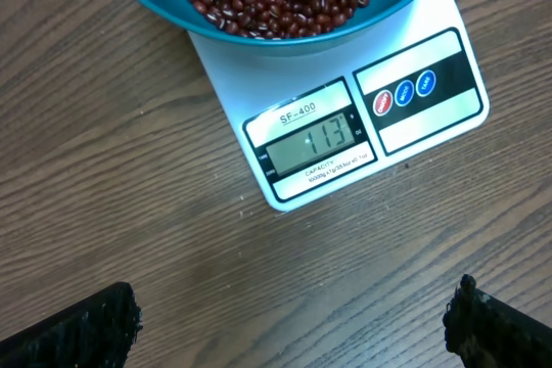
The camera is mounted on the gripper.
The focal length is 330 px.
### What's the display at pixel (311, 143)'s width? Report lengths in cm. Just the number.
1.9

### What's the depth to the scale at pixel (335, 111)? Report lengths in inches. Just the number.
8.0

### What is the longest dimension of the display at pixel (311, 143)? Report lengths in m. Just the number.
0.052

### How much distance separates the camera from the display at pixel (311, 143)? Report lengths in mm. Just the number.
206

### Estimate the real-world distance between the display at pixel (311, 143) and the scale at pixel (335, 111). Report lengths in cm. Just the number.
2.4

